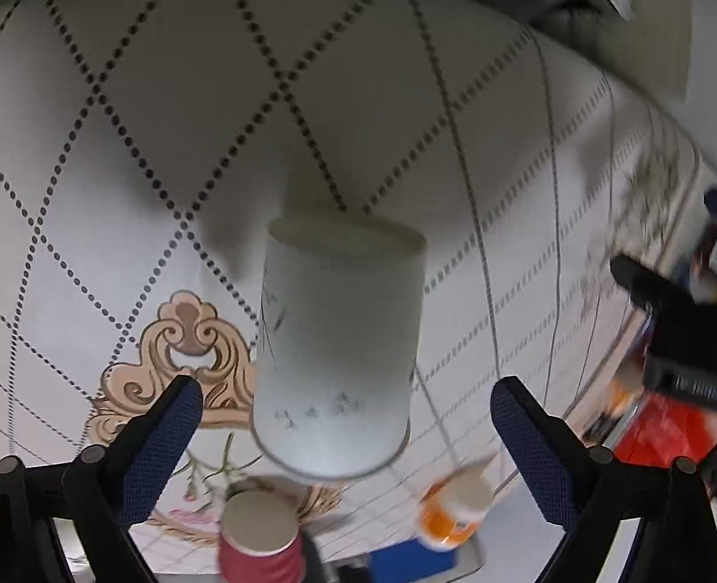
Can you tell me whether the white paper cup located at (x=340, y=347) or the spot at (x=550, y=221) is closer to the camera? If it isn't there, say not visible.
The white paper cup located at (x=340, y=347).
